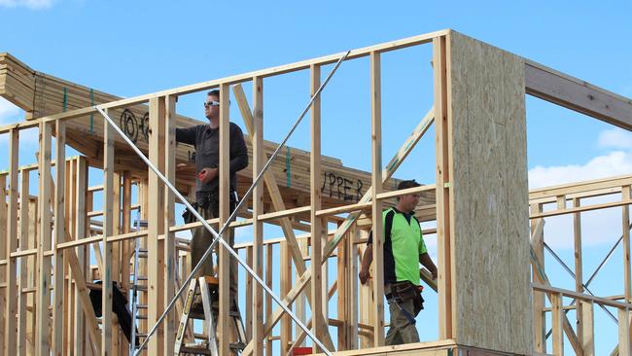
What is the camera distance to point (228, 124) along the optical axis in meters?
15.2

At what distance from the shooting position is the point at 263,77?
1484 cm

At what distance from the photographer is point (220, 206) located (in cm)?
1501

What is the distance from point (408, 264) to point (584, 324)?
22.7ft

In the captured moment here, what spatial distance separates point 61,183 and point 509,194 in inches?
224

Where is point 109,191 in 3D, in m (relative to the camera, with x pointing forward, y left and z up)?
(16.19, 2.35, -0.15)

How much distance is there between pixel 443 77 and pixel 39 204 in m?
5.73

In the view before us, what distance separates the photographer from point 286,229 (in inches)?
597

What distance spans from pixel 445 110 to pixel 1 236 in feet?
23.1

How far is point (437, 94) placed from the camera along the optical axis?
43.8 ft

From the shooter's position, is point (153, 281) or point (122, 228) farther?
point (122, 228)

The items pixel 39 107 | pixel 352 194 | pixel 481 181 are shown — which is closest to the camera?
pixel 481 181

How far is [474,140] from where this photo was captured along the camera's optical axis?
13.4 m

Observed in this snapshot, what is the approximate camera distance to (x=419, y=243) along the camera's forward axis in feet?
48.5

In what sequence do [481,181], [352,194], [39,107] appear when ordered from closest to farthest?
1. [481,181]
2. [39,107]
3. [352,194]

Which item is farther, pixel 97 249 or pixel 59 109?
pixel 97 249

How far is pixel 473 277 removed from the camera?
13.1 m

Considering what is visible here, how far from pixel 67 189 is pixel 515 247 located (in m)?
7.21

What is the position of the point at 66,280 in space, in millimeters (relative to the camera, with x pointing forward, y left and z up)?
(19188, 3357, -1381)

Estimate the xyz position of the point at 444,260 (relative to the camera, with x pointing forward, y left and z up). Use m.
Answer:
(13.04, -1.18, -0.75)

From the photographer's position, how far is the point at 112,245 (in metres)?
18.3

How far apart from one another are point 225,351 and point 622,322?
566cm
